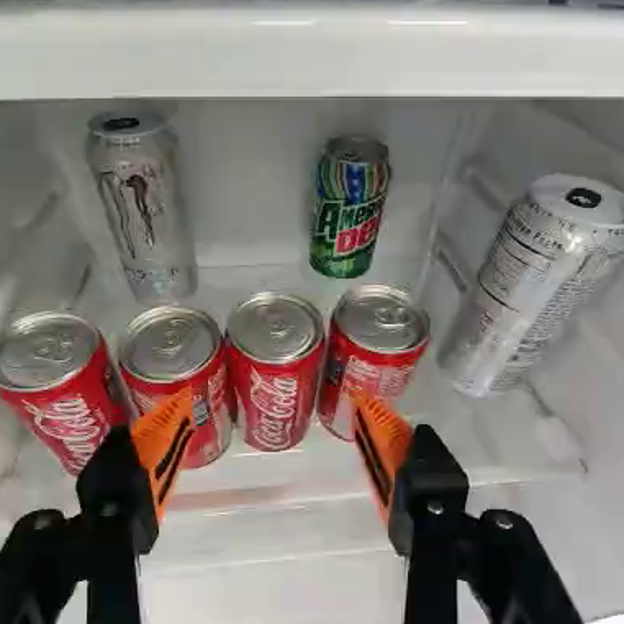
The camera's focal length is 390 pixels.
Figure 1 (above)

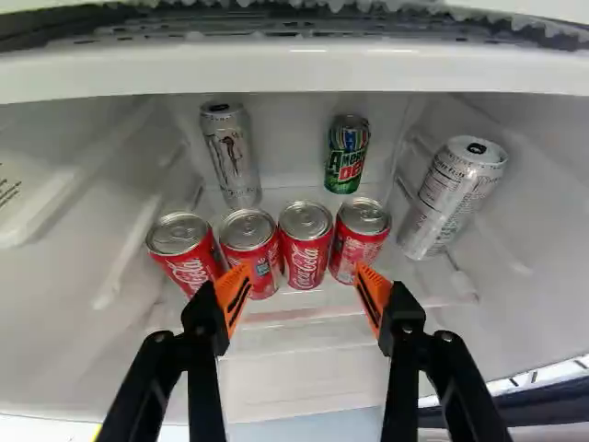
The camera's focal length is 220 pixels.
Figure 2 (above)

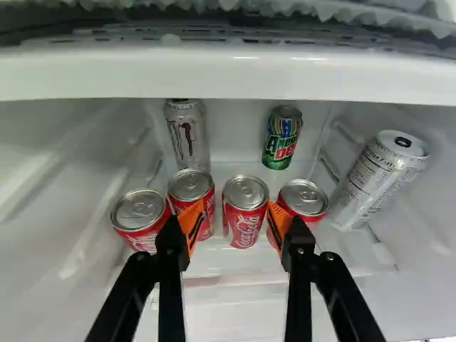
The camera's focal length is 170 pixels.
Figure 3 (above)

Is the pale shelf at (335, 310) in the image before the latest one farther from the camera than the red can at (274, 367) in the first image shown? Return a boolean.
True
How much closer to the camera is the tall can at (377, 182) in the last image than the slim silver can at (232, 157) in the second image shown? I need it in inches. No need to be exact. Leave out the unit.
4
